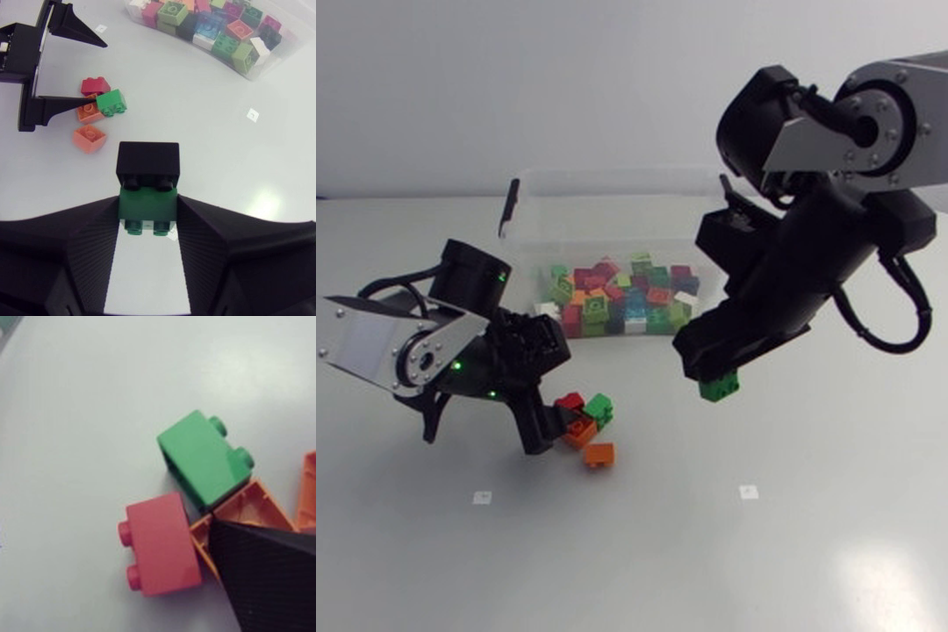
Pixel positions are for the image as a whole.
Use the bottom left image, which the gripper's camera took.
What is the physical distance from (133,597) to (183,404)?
0.09m

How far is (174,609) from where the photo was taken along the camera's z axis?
0.13 metres

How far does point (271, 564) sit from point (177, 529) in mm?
39

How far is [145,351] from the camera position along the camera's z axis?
17.5cm

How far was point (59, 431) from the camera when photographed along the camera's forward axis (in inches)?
6.56

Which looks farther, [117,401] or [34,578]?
[117,401]

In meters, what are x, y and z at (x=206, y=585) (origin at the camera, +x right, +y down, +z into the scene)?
(0.020, 0.045, 0.131)

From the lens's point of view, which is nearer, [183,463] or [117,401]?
[183,463]

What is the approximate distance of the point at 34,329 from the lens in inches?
7.79

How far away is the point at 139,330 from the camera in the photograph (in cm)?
18.1

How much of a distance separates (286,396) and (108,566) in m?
0.11

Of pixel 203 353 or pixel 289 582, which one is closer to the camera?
pixel 289 582

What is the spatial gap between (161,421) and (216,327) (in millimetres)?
64

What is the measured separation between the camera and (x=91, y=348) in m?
0.18

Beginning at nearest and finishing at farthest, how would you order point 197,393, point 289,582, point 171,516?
point 289,582, point 171,516, point 197,393

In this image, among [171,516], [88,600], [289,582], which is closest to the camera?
[289,582]

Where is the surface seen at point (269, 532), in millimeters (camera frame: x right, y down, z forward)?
(29, 15, 83)

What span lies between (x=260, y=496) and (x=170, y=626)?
61 millimetres

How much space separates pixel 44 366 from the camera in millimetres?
184

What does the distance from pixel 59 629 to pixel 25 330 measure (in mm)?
181

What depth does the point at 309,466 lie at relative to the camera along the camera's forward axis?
0.13 meters

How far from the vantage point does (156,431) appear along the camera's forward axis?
15.8 centimetres

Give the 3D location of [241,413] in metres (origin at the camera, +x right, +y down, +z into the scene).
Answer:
(0.039, -0.027, 0.154)
